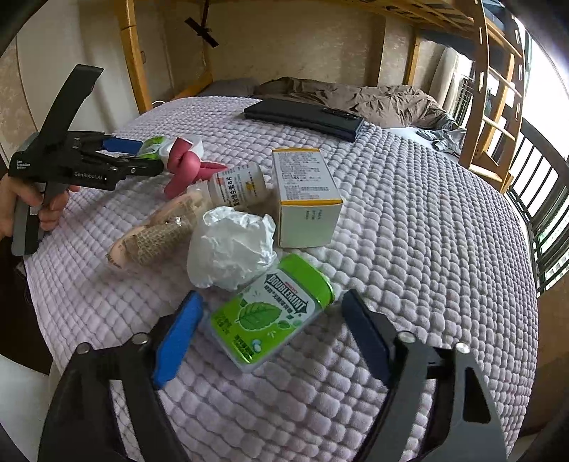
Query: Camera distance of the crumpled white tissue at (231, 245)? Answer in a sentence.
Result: The picture puts the crumpled white tissue at (231, 245) at a depth of 10.3 centimetres.
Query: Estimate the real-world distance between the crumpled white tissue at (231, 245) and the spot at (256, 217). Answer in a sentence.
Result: The distance from the crumpled white tissue at (231, 245) to the spot at (256, 217) is 1.9 centimetres.
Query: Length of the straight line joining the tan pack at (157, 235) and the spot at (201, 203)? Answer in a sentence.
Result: Measured in 3D, the distance from the tan pack at (157, 235) to the spot at (201, 203) is 3.3 centimetres.
